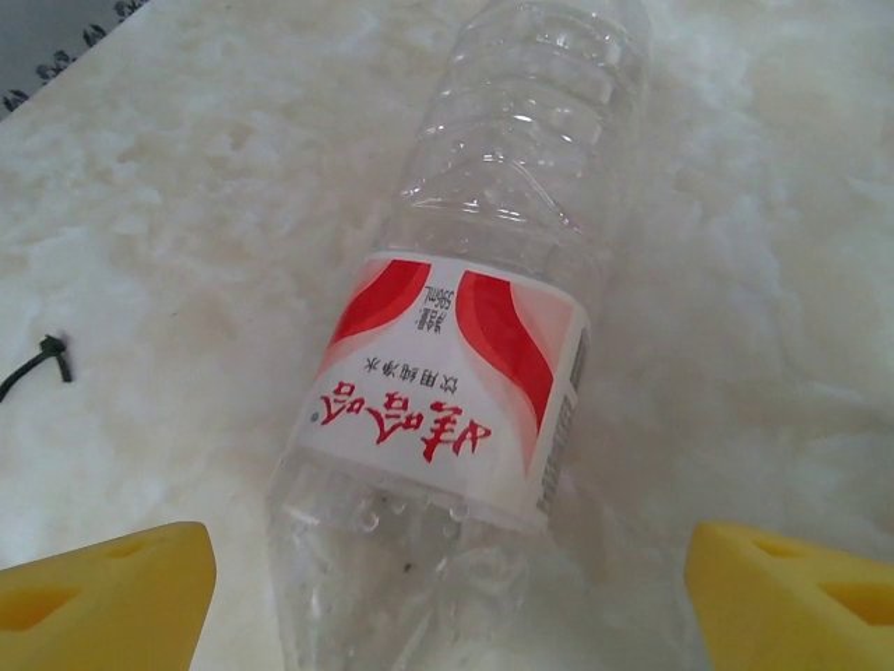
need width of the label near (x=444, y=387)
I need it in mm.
The label near (x=444, y=387): about 57 millimeters.
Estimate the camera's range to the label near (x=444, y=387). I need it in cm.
11.1 centimeters or so.
